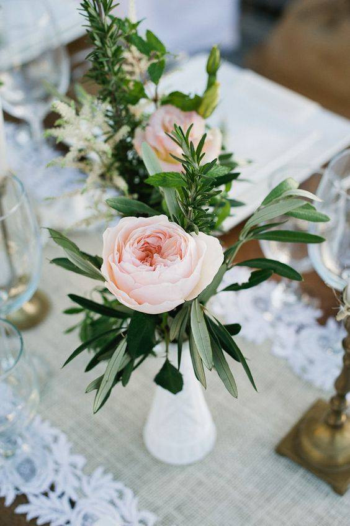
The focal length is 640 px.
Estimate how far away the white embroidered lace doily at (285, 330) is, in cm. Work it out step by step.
Opposite edges: (222, 281), (341, 363)
Real size ≈ 20.9 cm
Size in pixels = √((341 - 222)² + (363 - 281)²) = 145 px
Distance from the camera = focal length × real size / size in pixels = 640 × 20.9 / 145 = 92.2 cm
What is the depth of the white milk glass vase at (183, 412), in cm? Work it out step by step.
Opposite edges: (182, 347), (214, 444)
Real size ≈ 12.1 cm
Size in pixels = √((214 - 182)² + (444 - 347)²) = 102 px
Distance from the camera = focal length × real size / size in pixels = 640 × 12.1 / 102 = 75.9 cm
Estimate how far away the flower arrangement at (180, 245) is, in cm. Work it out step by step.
Opposite edges: (176, 123), (176, 393)
Real size ≈ 24.3 cm
Size in pixels = 393 - 123 = 270 px
Distance from the camera = focal length × real size / size in pixels = 640 × 24.3 / 270 = 57.6 cm
